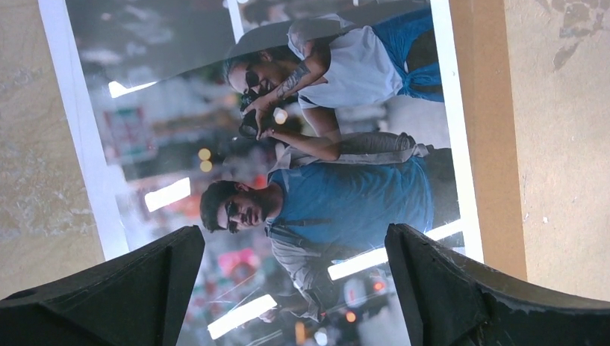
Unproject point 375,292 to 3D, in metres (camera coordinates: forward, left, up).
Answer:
(0.269, -0.060, -0.101)

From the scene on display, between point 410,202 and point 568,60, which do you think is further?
point 568,60

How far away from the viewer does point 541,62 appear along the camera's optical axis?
0.934 ft

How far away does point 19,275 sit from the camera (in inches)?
8.90

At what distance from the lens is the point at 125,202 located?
0.762 ft

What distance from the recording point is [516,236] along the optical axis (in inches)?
11.32

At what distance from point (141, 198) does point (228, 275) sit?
0.086 m

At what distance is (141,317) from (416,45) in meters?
0.262

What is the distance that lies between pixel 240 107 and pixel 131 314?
17.5 centimetres

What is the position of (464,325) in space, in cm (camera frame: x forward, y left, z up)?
(7.9, -4.0, -3.8)

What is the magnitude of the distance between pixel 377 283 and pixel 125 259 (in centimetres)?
21.7

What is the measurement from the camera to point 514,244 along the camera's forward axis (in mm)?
288

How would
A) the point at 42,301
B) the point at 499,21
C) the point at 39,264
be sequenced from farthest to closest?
the point at 499,21, the point at 39,264, the point at 42,301

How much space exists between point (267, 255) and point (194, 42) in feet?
0.548

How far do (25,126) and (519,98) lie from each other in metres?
0.390

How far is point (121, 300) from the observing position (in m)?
0.085

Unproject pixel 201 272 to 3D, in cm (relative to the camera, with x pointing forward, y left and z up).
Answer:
(24.4, 7.8, -7.5)

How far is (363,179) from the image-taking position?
261 millimetres

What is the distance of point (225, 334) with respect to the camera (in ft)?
0.820

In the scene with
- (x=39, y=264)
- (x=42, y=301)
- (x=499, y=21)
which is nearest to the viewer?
(x=42, y=301)

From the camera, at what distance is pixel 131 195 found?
0.233 metres

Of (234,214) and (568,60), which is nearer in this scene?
(234,214)

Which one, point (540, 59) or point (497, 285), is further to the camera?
point (540, 59)
